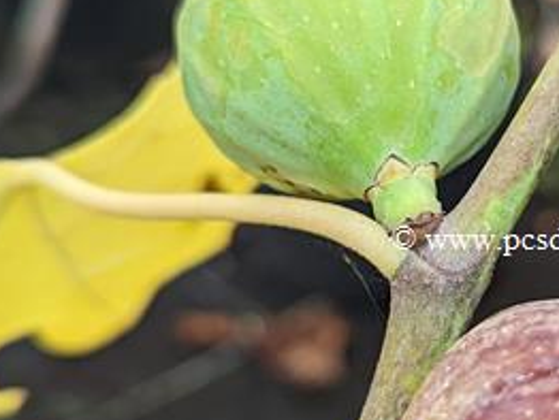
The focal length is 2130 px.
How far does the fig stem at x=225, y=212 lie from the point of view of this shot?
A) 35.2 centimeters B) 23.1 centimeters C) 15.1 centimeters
B) 23.1 centimeters
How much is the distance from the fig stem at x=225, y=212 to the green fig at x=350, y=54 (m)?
0.023 meters
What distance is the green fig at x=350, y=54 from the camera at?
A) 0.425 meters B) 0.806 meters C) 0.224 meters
C) 0.224 meters
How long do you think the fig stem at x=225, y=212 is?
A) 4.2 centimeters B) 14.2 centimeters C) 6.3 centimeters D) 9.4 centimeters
A) 4.2 centimeters
